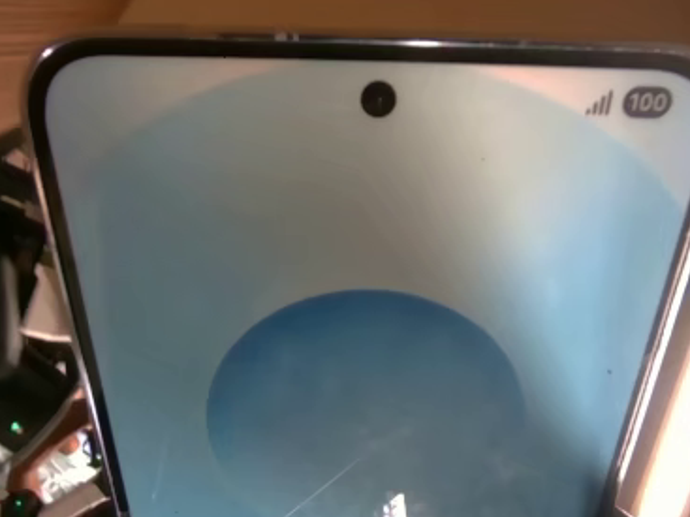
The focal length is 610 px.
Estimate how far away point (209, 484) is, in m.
0.080
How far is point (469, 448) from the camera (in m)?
0.078
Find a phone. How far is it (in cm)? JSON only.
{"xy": [378, 224], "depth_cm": 6.5}
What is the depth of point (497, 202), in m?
0.063
